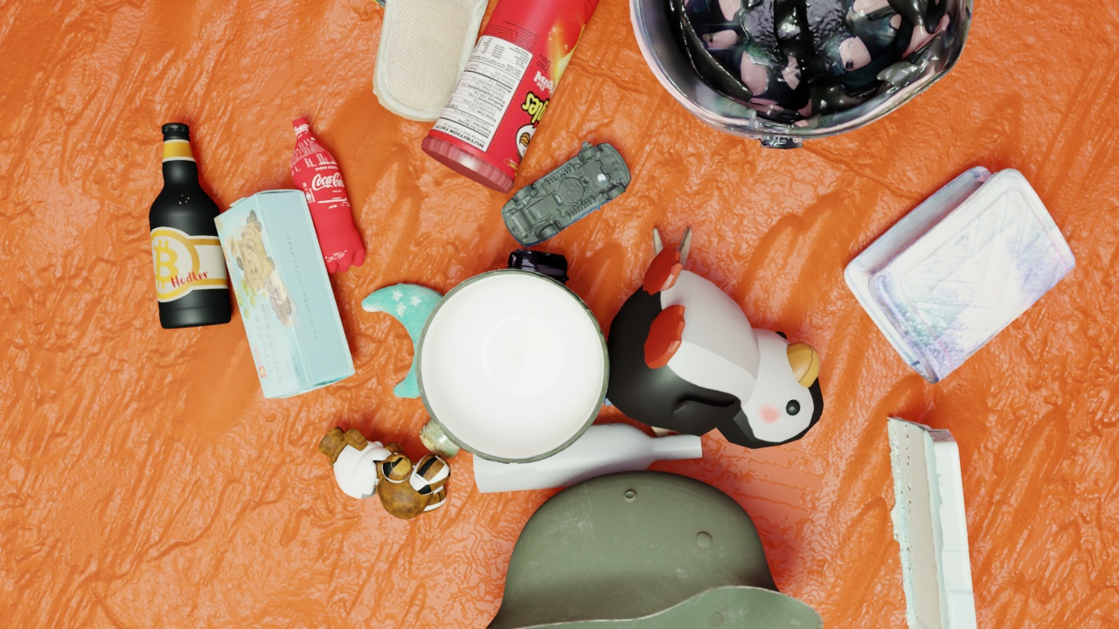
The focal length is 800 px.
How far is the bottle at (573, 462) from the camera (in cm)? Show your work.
Opposite edges: (476, 483), (697, 436)
Actual span ~ 19.8 cm
Apparent span = sqrt((697 - 476)**2 + (483 - 436)**2) = 226 px
Depth = focal length * actual span / apparent span = 800 * 19.8 / 226 = 70.1 cm
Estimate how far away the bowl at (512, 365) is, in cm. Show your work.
Opposite edges: (415, 370), (609, 370)
Actual span ~ 15.9 cm
Apparent span = 609 - 415 = 194 px
Depth = focal length * actual span / apparent span = 800 * 15.9 / 194 = 65.6 cm
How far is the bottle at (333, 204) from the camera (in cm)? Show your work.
Opposite edges: (294, 119), (350, 267)
Actual span ~ 14.2 cm
Apparent span = sqrt((350 - 294)**2 + (267 - 119)**2) = 158 px
Depth = focal length * actual span / apparent span = 800 * 14.2 / 158 = 71.9 cm
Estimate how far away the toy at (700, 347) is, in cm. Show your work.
Opposite edges: (625, 301), (805, 434)
Actual span ~ 18.8 cm
Apparent span = sqrt((805 - 625)**2 + (434 - 301)**2) = 224 px
Depth = focal length * actual span / apparent span = 800 * 18.8 / 224 = 67.1 cm
